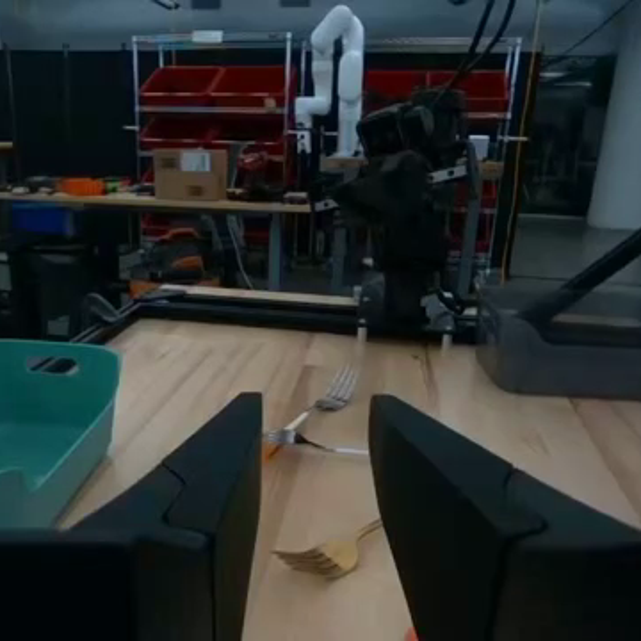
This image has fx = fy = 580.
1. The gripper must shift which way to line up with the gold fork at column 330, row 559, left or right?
Right.
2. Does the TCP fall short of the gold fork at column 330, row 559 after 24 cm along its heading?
No.
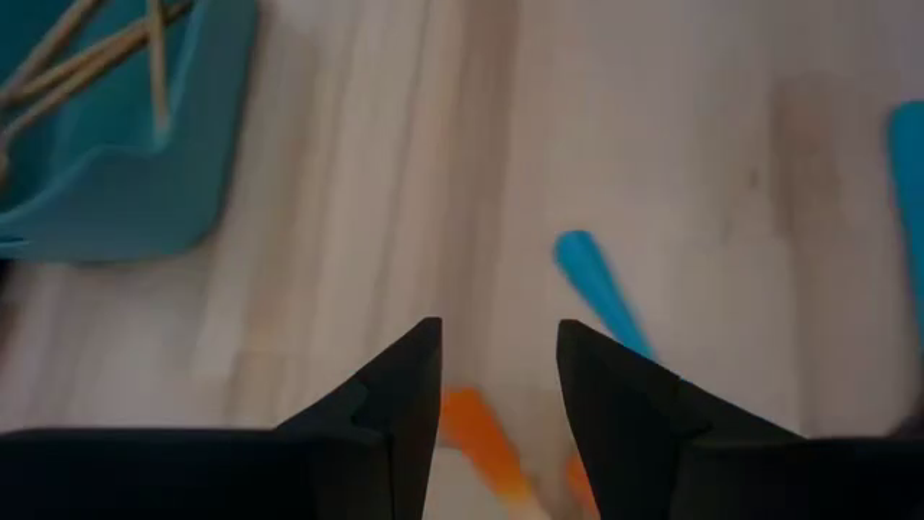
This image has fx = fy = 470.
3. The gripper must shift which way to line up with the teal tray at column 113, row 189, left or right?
Left.
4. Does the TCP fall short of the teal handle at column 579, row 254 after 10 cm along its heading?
No.
